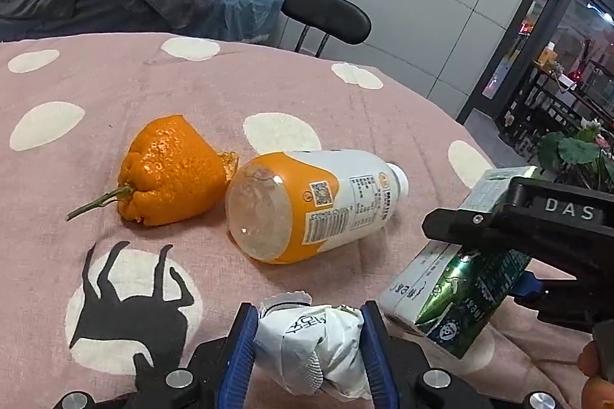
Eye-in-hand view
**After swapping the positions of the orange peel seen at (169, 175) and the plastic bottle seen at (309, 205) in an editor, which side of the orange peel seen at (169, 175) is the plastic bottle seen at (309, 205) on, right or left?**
left

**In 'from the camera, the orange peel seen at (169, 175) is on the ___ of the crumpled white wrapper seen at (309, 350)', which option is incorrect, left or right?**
right

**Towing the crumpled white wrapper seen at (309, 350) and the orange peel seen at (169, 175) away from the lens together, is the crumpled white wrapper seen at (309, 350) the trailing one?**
yes

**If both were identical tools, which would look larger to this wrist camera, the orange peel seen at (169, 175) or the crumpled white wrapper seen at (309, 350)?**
the crumpled white wrapper

